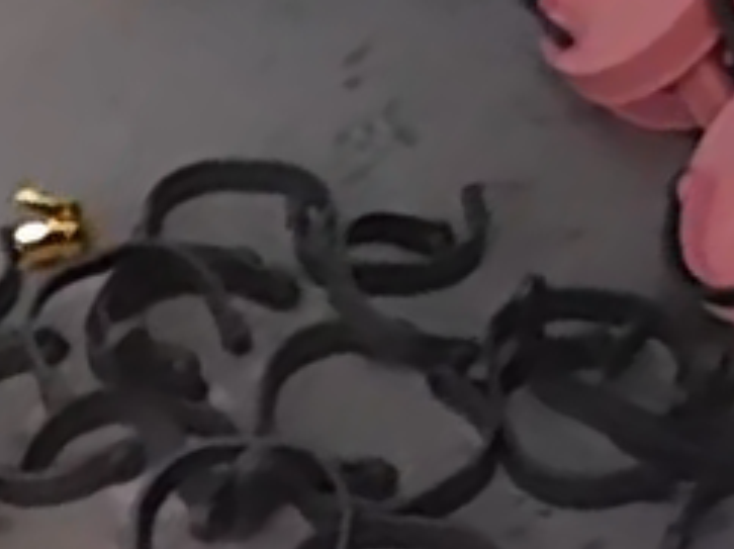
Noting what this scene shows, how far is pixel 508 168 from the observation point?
75.8 centimetres

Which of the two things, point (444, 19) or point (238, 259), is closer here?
point (238, 259)

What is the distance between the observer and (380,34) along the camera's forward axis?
83.8cm

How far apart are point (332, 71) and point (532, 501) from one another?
273 mm

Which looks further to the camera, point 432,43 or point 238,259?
point 432,43

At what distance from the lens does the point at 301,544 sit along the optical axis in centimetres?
60.5

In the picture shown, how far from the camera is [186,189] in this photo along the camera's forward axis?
74.6 centimetres

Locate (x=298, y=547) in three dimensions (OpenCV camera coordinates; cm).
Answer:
(-2.2, 8.8, 60.9)

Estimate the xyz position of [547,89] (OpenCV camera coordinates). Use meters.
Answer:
(0.074, -0.076, 0.783)

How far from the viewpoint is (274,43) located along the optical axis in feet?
2.769

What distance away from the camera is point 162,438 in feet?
2.103

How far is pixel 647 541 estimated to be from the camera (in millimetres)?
602

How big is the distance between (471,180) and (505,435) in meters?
0.152

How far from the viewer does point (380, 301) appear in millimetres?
687

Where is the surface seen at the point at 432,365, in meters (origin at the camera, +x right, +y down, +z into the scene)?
(0.023, 0.032, 0.663)

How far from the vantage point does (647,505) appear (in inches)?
24.09

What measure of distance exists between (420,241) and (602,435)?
0.119 m

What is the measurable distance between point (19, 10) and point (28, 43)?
22 millimetres

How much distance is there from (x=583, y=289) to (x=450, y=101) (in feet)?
0.451

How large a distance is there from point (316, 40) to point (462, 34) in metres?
0.064
